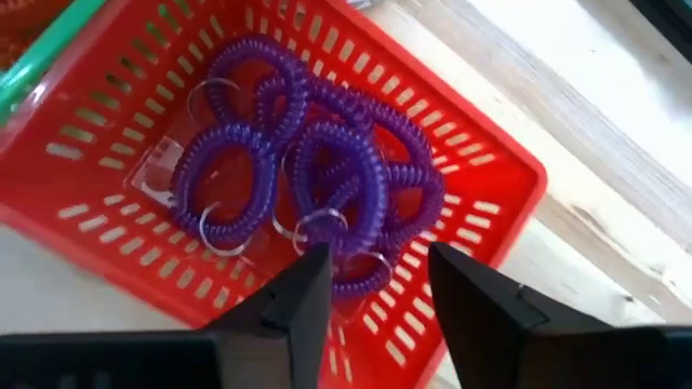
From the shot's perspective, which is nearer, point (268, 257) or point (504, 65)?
point (268, 257)

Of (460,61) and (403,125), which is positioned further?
(460,61)

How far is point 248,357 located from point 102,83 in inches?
4.49

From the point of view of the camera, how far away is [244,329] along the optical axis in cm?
5.7

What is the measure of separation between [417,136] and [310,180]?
50 mm

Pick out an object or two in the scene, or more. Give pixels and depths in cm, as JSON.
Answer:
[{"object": "purple coils", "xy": [324, 161], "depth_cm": 15.7}, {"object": "red basket", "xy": [493, 152], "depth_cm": 14.3}]

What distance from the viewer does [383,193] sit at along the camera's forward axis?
0.492 ft

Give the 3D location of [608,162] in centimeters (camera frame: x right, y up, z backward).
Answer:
(17.0, 2.2, -22.8)

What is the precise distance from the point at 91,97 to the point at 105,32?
2.2 centimetres

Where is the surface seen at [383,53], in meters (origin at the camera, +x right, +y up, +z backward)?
(0.012, 0.052, -0.127)

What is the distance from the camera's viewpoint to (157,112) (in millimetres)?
146

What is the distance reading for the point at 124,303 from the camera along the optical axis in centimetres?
17.1

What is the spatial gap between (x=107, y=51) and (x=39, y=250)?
4.49 inches

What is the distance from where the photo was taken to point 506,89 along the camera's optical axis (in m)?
0.210

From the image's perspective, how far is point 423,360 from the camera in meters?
0.145

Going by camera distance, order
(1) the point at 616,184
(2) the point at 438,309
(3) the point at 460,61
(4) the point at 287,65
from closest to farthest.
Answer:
(2) the point at 438,309, (4) the point at 287,65, (3) the point at 460,61, (1) the point at 616,184

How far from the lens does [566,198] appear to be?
226 millimetres

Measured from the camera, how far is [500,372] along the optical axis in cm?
6.6
